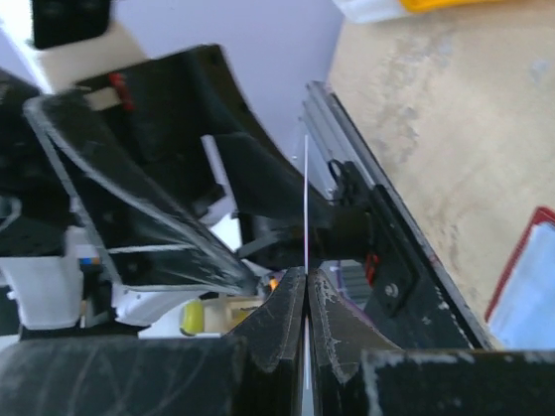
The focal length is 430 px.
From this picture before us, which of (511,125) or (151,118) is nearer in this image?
(151,118)

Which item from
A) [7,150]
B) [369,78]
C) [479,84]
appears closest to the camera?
[7,150]

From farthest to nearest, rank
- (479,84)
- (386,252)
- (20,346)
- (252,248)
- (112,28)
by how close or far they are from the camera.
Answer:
1. (386,252)
2. (252,248)
3. (479,84)
4. (112,28)
5. (20,346)

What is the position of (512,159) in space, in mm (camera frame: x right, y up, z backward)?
(171, 35, -298)

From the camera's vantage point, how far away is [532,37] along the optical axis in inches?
10.98

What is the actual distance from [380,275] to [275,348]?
0.41 m

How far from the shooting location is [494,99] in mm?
313

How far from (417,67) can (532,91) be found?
0.15m

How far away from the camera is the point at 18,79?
10.39 inches

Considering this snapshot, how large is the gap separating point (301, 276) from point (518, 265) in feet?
0.73

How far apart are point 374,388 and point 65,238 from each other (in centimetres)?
35.2

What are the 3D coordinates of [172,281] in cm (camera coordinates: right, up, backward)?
(-5.1, -3.6, -21.5)

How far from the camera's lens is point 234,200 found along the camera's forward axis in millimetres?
261

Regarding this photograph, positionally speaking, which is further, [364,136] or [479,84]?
[364,136]

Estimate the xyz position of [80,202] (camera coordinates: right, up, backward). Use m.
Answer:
(-0.090, 0.003, -0.205)

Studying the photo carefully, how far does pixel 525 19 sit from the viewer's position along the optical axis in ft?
0.93

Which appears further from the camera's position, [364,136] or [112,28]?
[364,136]

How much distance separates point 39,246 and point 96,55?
16.9 centimetres

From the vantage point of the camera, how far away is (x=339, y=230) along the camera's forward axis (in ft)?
1.49

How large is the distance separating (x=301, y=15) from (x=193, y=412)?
2.109 feet

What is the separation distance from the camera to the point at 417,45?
40.9 cm

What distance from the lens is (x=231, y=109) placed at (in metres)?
0.24

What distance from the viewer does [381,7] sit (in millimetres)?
405
